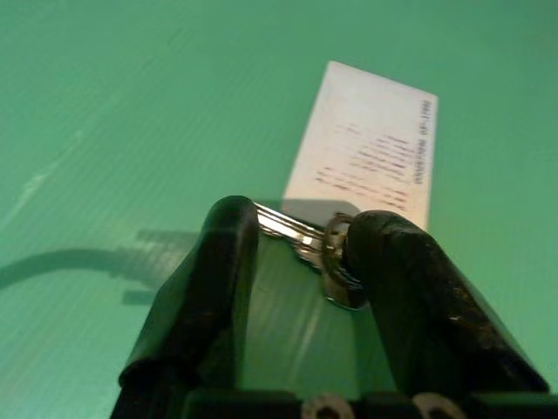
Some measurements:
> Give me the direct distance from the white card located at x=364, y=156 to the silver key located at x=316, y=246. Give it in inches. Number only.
1.7
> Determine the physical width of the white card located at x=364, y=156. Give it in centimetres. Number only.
5.0
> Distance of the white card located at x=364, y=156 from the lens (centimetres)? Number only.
13.3
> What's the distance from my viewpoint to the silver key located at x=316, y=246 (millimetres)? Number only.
111
